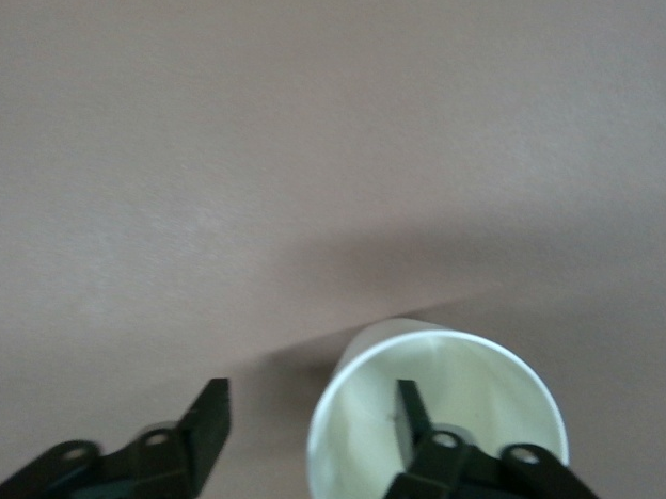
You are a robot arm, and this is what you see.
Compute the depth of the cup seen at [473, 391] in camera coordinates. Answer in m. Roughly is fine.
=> Somewhere near 0.18 metres.
